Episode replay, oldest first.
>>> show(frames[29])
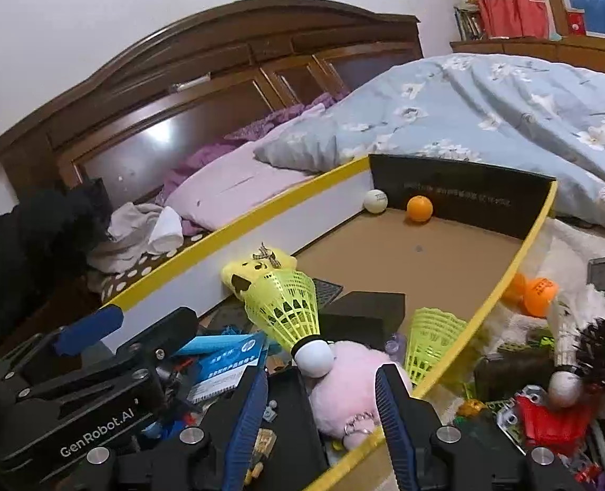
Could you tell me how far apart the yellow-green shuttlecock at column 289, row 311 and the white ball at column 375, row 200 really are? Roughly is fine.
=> 34 centimeters
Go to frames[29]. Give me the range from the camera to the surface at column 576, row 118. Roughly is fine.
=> 41 centimeters
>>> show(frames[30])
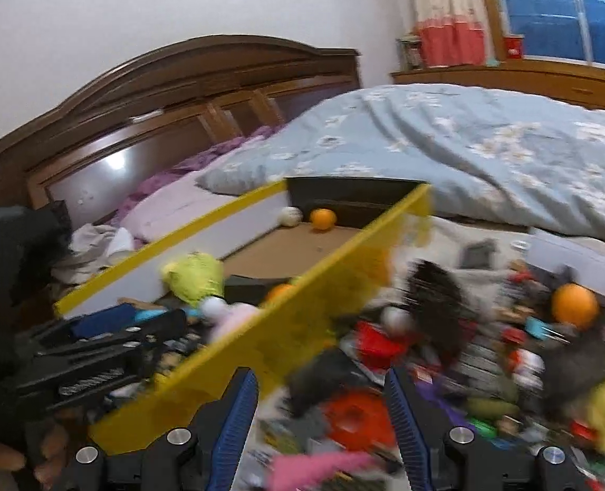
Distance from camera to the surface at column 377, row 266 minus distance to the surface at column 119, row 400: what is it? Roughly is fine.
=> 10 centimeters
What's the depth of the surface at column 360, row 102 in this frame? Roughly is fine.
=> 93 centimeters
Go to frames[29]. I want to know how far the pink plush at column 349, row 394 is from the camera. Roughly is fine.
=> 19 centimeters
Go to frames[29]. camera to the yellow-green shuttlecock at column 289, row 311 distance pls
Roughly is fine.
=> 23 centimeters
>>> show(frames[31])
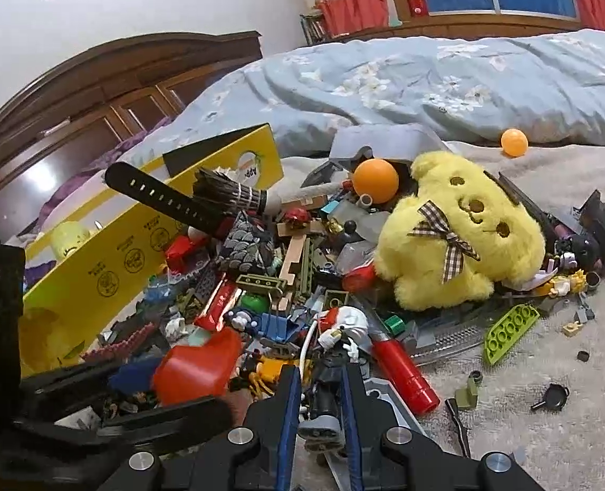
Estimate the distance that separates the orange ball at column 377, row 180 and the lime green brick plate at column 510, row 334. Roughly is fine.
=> 16 centimeters
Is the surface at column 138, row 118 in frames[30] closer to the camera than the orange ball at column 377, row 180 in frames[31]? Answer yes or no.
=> no
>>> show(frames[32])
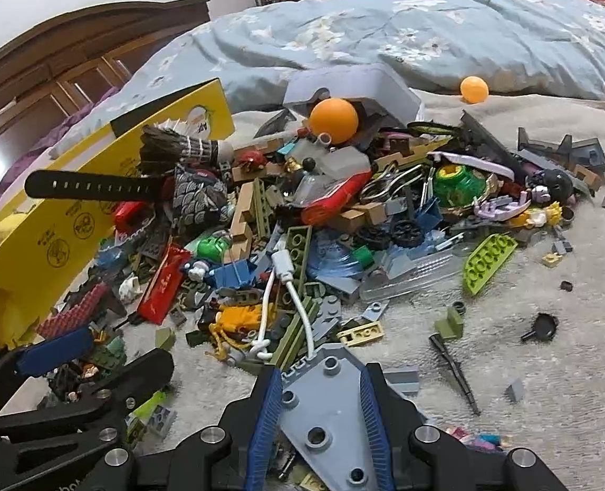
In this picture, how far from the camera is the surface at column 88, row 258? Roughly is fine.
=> 28 centimeters
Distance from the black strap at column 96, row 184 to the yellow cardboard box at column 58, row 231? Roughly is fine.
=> 13 centimeters
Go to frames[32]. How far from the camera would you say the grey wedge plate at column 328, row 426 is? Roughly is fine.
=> 11 centimeters
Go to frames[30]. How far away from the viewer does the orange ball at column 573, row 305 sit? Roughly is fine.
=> 20 centimeters
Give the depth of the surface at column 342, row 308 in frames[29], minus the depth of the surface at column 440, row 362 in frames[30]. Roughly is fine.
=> 5 centimeters
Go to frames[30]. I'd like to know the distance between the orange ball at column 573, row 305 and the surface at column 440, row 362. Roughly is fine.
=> 14 centimeters
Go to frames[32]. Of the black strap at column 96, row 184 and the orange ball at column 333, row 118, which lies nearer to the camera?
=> the black strap
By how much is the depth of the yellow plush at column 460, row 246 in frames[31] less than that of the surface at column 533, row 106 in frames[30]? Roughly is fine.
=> 45 centimeters
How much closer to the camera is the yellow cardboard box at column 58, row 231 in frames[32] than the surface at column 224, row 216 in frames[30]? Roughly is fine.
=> 33 centimeters
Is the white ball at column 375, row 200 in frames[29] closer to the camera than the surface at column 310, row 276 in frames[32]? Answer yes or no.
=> no
